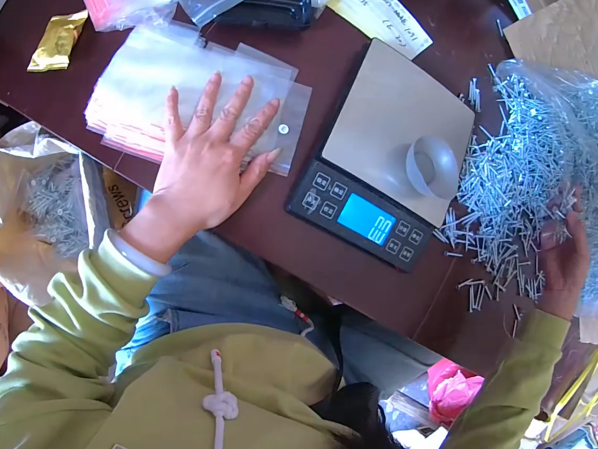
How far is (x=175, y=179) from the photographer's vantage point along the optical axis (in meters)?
0.28

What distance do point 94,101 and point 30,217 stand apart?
33.3 centimetres

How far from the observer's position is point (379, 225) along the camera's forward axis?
1.126 ft

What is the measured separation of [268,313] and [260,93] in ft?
0.85

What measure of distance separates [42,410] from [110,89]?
0.975ft

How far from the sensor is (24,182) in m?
0.40

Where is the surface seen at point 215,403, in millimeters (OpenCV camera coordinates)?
(-55, 126, 198)

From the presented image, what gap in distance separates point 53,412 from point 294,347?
0.24m

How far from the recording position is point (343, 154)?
1.016ft

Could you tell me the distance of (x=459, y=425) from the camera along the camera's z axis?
0.31 meters

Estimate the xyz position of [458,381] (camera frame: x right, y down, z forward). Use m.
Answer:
(0.414, 0.388, 0.682)

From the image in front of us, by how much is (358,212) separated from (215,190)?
149 millimetres

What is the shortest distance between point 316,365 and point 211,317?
127mm

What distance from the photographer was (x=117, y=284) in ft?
0.78

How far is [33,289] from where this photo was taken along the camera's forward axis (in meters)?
0.32

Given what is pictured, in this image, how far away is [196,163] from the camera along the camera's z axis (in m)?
0.28

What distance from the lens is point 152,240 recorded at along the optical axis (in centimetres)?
25.3

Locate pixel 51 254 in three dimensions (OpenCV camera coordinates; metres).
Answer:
(-0.377, 0.045, 0.392)
